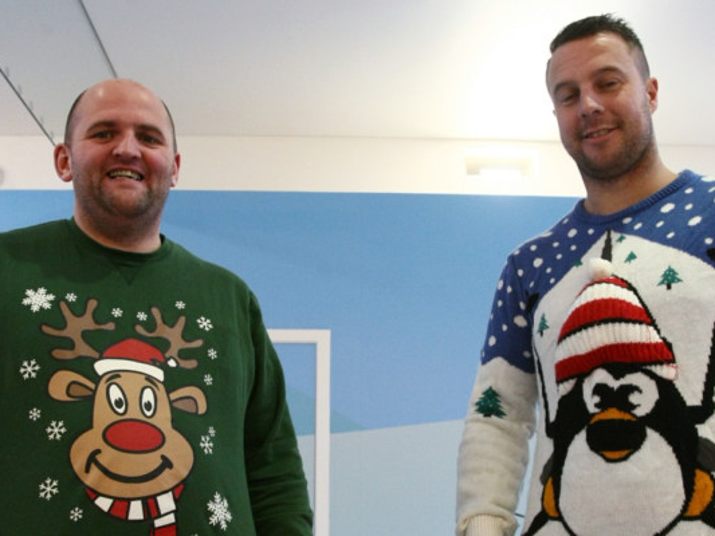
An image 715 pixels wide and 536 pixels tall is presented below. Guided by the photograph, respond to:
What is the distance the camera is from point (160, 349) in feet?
4.66

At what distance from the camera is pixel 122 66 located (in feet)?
11.7

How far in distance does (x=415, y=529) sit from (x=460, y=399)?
1.84 feet

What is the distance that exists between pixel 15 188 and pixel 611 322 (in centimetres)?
318

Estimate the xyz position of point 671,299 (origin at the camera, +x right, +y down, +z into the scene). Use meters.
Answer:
(0.47, 0.05, 1.28)

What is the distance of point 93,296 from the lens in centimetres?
142

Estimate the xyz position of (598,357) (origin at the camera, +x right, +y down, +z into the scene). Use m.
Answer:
(0.37, 0.14, 1.30)

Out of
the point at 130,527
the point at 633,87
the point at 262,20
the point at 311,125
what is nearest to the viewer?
the point at 130,527

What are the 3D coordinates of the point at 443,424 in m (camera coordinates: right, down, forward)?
(0.35, 0.64, 3.49)

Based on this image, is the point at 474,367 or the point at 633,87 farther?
the point at 474,367

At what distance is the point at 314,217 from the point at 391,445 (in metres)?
1.06

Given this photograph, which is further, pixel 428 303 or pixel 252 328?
pixel 428 303

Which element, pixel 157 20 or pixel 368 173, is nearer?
pixel 157 20

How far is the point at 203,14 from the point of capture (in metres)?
3.19

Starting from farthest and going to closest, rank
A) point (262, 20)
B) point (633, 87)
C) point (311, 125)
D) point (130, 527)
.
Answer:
point (311, 125)
point (262, 20)
point (633, 87)
point (130, 527)

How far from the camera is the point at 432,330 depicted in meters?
3.62

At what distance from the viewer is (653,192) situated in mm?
1447

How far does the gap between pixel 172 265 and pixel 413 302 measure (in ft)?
7.18

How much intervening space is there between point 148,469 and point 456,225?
2648 mm

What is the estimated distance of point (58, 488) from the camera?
49.4 inches

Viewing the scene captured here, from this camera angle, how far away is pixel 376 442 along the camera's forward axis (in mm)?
3429

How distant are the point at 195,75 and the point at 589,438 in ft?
9.04

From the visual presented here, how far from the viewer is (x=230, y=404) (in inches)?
57.7
